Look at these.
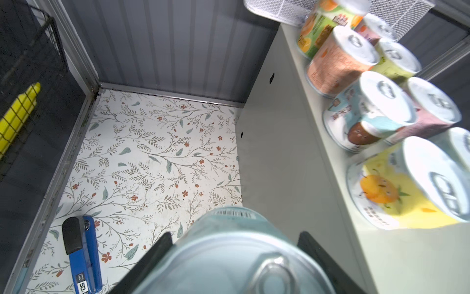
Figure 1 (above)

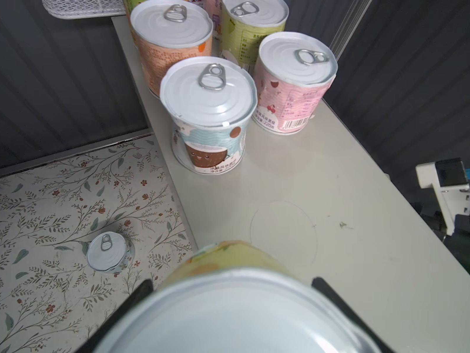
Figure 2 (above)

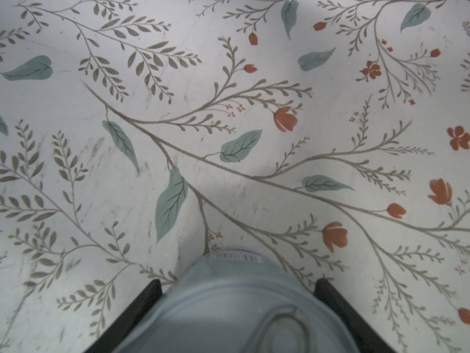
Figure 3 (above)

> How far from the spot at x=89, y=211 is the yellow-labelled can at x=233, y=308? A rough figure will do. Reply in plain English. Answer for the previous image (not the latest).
Measured in 3D, the distance from the yellow-labelled can at x=233, y=308 to the spot at x=89, y=211 is 570 mm.
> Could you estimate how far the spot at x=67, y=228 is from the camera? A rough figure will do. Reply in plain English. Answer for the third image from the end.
The distance from the camera to the spot at x=67, y=228 is 329 mm.
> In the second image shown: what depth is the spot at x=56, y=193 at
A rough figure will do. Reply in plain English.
The spot at x=56, y=193 lies at roughly 499 mm from the camera.
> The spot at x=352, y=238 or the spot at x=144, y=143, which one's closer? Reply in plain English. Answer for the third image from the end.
Of the spot at x=144, y=143 and the spot at x=352, y=238, the shallower in depth is the spot at x=352, y=238.
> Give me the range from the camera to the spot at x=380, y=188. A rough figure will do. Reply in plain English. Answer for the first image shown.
The image puts the spot at x=380, y=188 at a depth of 165 mm.
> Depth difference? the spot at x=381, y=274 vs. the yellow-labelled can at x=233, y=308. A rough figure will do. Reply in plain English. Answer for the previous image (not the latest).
The depth of the spot at x=381, y=274 exceeds that of the yellow-labelled can at x=233, y=308 by 112 mm.
